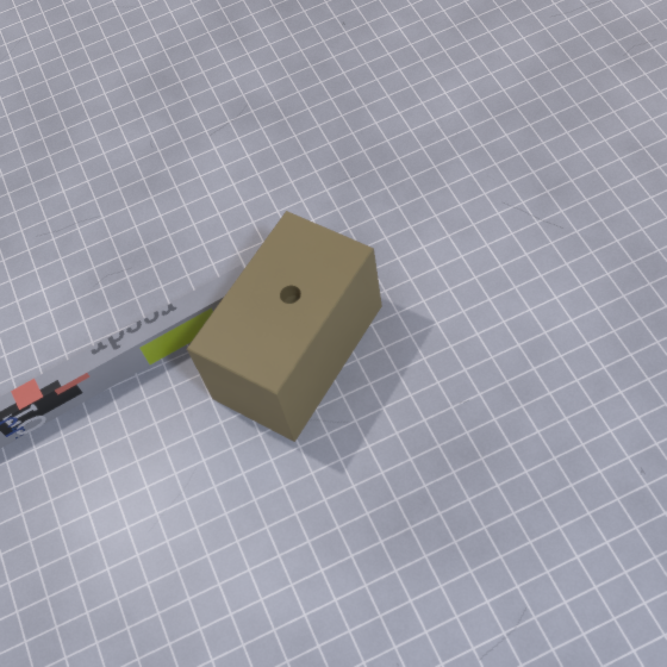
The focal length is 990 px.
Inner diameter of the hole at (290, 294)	8 mm
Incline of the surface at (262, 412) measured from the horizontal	90 degrees
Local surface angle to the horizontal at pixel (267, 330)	0 degrees
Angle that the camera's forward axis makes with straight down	30 degrees
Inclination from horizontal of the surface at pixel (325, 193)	0 degrees
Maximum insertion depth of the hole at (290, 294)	8 mm
